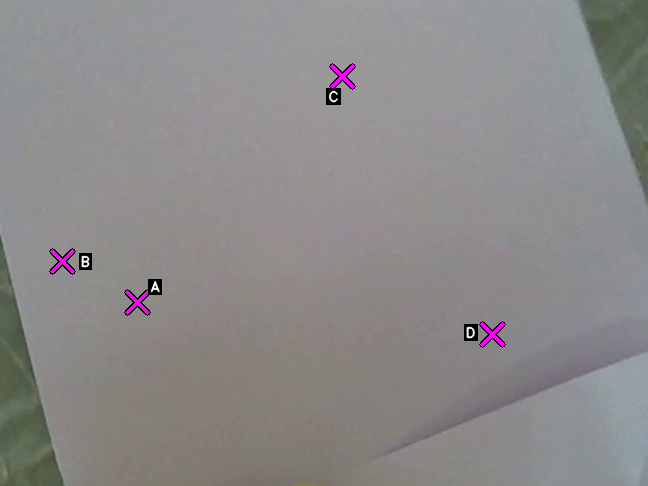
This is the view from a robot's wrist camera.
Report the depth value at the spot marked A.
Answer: 9.7 centimeters
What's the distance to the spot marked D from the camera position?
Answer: 10.5 centimeters
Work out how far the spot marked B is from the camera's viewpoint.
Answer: 9.7 centimeters
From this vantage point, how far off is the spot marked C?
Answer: 11.1 centimeters
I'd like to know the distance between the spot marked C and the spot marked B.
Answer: 5.3 centimeters
